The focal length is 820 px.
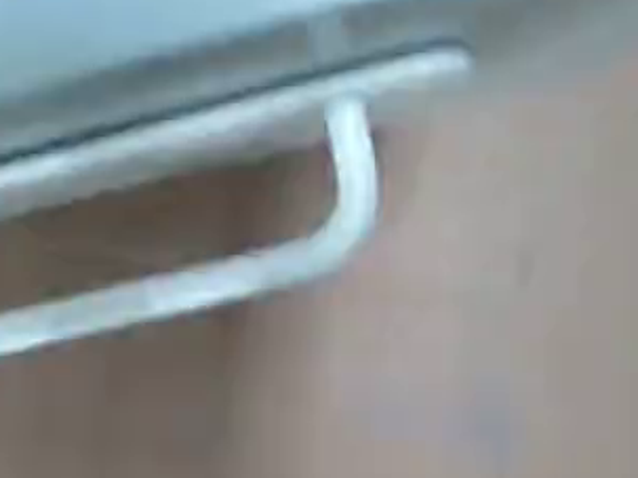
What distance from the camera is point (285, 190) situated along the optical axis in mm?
410

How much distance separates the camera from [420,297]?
409 mm

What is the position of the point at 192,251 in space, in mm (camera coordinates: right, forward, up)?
(-64, 410, -7)

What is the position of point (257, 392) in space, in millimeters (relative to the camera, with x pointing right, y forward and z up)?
(-31, 410, -79)

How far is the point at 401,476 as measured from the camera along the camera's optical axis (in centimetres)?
40.9

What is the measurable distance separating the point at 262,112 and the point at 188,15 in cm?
4.1

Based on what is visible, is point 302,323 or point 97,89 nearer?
point 97,89

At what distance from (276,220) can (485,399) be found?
0.14 metres

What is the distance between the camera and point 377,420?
1.343 ft

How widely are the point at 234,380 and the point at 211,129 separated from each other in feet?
0.92

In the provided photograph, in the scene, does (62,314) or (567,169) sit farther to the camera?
(567,169)

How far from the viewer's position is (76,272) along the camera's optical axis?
1.349 feet

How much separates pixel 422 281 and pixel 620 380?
10.9cm

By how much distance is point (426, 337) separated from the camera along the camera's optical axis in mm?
409

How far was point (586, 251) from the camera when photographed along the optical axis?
0.41m

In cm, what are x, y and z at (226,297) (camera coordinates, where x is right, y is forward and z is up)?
(-1.8, 15.4, -1.1)

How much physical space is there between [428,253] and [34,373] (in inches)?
8.32

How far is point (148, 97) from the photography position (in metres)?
0.13

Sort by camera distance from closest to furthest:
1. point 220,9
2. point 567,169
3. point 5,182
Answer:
point 220,9
point 5,182
point 567,169

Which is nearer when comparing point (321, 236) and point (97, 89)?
point (97, 89)

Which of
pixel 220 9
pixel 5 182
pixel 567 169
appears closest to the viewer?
pixel 220 9

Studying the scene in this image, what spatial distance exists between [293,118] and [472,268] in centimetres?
26.7

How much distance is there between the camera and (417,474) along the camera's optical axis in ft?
1.34
